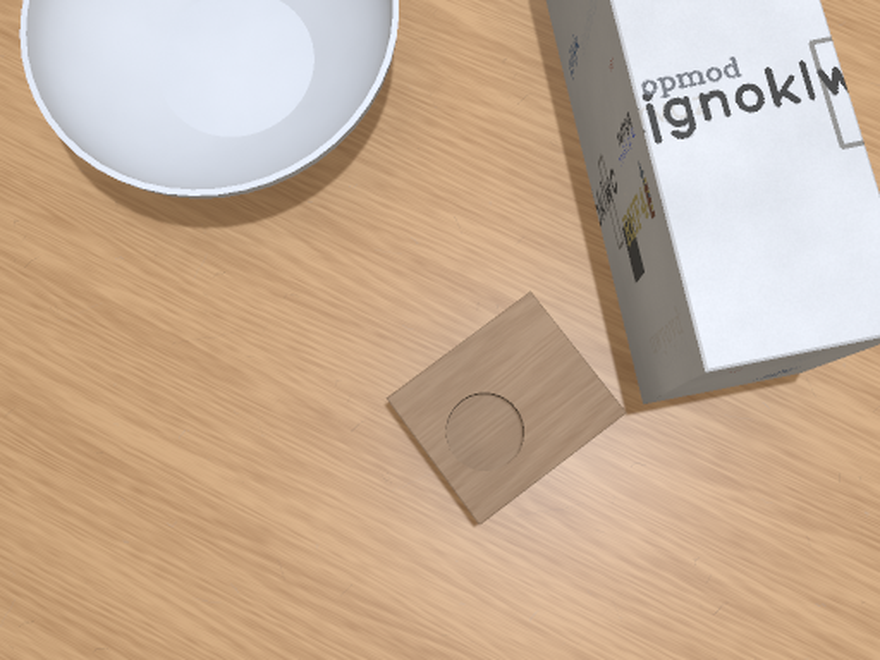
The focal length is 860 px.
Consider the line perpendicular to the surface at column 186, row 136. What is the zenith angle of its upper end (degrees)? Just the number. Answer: 30
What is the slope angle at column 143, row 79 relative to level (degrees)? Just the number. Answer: 30
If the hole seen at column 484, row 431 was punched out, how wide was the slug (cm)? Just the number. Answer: 3
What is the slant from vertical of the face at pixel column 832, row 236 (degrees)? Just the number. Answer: 90
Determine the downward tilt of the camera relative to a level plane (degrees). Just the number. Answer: 79
